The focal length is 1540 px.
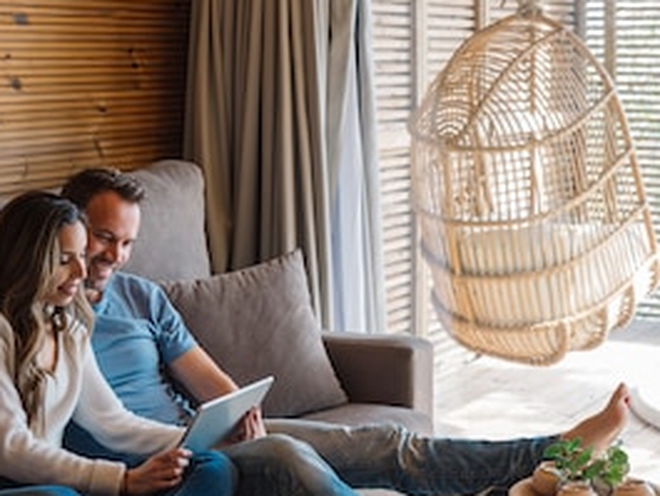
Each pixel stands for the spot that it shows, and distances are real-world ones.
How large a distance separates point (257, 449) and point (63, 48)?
136 cm

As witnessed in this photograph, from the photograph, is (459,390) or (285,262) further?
(459,390)

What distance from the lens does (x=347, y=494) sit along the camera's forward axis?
2.91m

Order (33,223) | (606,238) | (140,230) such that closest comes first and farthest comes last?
(33,223) < (140,230) < (606,238)

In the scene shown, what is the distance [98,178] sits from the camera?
3162mm

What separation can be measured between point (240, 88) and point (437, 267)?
2.46 ft

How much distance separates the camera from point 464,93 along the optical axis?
458 cm

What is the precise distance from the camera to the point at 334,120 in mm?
4284

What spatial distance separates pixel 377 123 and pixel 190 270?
1160mm

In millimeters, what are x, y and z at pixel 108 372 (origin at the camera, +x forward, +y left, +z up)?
(3188, 454, -256)

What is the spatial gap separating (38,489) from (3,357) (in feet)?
0.88

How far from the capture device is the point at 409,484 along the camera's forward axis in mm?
3177

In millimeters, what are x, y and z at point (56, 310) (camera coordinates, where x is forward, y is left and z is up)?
(2936, 514, -118)

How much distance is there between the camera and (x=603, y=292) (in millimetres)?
4435

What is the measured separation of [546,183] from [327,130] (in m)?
0.92

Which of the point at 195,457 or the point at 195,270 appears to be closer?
the point at 195,457

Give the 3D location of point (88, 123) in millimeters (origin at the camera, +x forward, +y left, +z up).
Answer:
(3970, 607, 312)

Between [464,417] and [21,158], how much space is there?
2.11 metres

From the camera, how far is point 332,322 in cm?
431

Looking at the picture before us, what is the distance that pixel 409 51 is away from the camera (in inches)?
205

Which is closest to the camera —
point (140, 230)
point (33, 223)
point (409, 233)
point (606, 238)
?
point (33, 223)

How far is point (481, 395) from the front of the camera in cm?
560

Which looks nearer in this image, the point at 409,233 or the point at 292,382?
the point at 292,382
